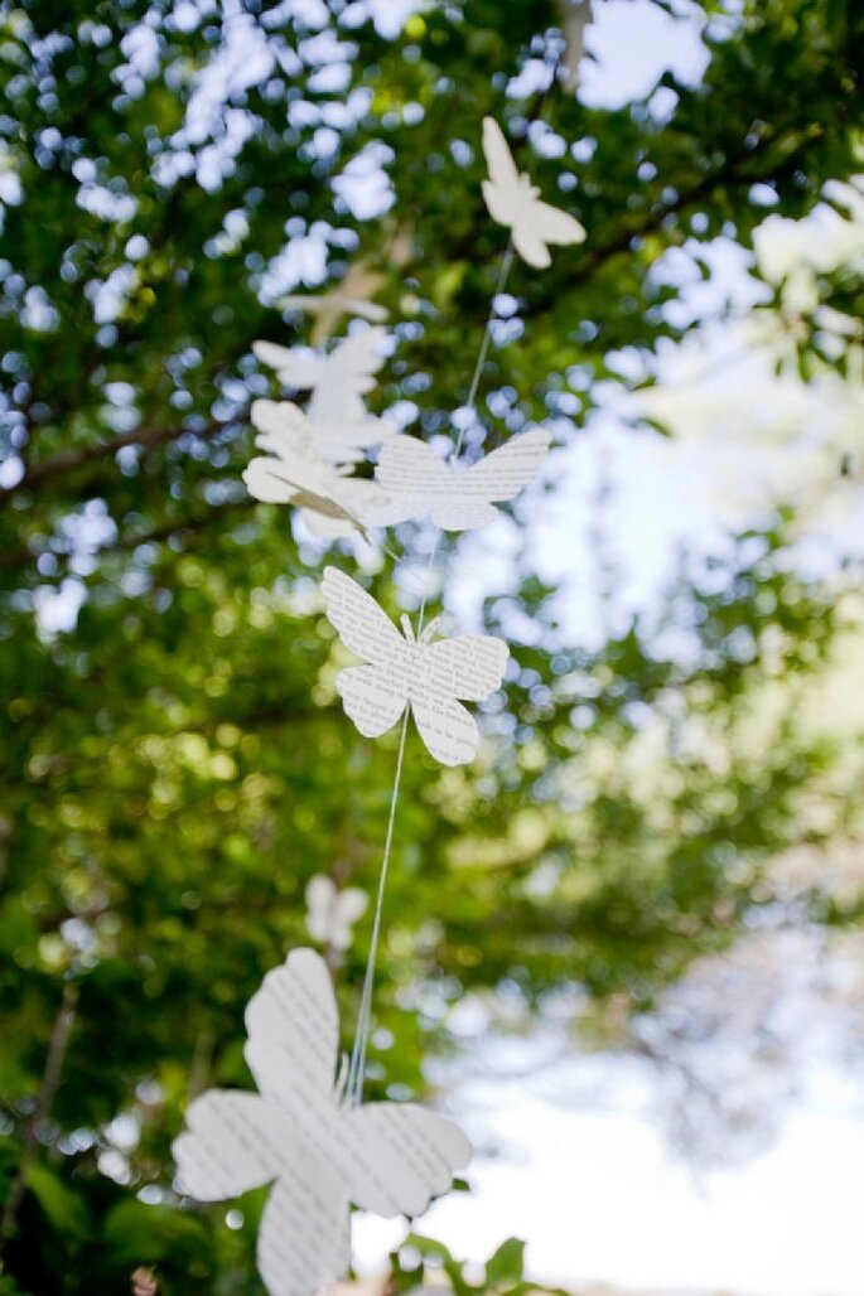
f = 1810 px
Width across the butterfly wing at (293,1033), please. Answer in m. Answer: 0.026m
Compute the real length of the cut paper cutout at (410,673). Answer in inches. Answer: 2.5in
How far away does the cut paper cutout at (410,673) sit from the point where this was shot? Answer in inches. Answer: 22.0in
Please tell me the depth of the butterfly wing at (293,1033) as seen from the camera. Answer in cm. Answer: 50.8cm
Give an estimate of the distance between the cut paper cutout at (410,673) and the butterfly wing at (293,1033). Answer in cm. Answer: 11.7cm
